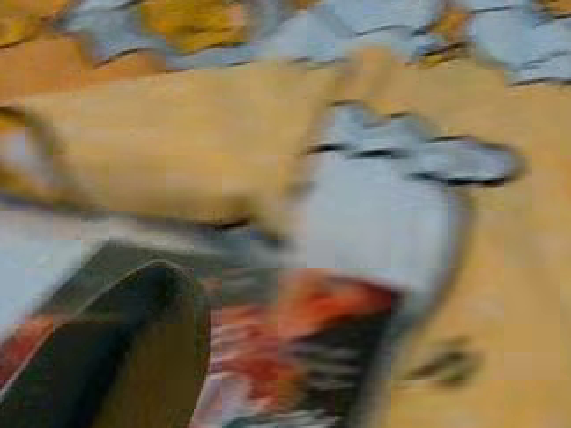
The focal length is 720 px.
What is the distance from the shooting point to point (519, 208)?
29.2cm

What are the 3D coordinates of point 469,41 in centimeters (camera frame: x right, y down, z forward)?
(13.7, -12.8, 51.8)

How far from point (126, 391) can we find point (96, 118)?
30.2 centimetres

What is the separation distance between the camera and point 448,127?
348mm

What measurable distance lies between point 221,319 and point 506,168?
143 millimetres

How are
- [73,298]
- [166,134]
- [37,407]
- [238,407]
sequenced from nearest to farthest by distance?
[37,407] < [238,407] < [73,298] < [166,134]

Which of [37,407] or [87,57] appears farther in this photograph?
[87,57]

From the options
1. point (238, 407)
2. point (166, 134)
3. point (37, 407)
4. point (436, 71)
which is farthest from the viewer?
point (436, 71)

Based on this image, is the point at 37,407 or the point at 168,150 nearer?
the point at 37,407

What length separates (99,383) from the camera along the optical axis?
0.232 feet

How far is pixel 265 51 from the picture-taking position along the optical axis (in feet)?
1.642

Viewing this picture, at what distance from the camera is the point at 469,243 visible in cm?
27.7

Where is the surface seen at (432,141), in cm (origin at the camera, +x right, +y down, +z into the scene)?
(7.0, -3.4, 33.2)

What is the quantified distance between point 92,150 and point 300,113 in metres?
0.098

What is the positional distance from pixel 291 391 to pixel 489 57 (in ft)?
1.105

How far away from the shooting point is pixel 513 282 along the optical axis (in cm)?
26.3

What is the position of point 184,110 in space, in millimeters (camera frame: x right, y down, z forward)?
(-48, -50, 361)

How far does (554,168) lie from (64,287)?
8.59 inches

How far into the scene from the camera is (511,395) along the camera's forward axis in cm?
23.1

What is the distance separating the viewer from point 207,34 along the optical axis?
0.526 meters

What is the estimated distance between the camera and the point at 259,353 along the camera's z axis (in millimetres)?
258

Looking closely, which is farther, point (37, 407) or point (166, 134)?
point (166, 134)

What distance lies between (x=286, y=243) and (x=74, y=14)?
333 millimetres
